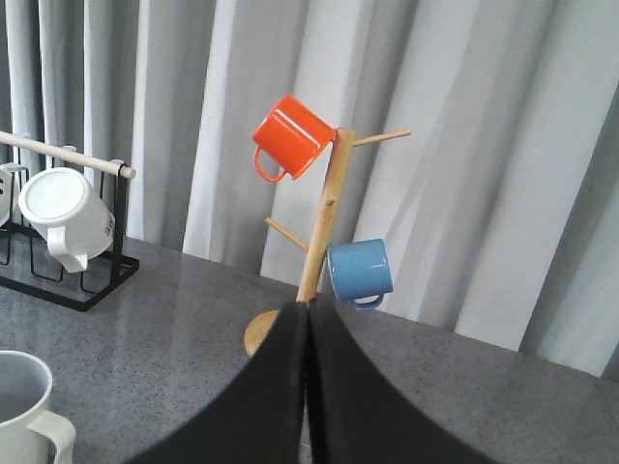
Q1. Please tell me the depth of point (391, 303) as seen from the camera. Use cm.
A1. Somewhere near 74.0 cm.

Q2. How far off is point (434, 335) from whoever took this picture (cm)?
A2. It's 71.3 cm away.

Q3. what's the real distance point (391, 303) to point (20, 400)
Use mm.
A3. I get 504 mm.

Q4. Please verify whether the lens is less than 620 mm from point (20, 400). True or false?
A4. true

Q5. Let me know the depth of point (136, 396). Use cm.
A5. Somewhere near 49.5 cm.

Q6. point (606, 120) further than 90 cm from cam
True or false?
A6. false

